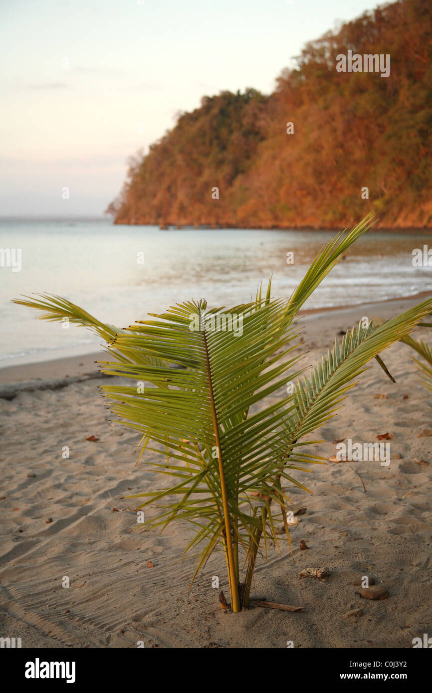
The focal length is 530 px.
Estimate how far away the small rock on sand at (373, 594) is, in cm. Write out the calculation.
Edges: (359, 593), (388, 593)
Physical size ≈ 10.7 cm
Apparent size = 388 − 359 = 29 px
Distance from the camera = focal length × physical size ÷ apparent size = 530 × 10.7 ÷ 29 = 195.6 cm
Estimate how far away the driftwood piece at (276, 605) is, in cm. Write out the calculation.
Edges: (254, 602), (304, 610)
Physical size ≈ 17.9 cm
Apparent size = √((304 − 254)² + (610 − 602)²) = 51 px
Distance from the camera = focal length × physical size ÷ apparent size = 530 × 17.9 ÷ 51 = 186.0 cm
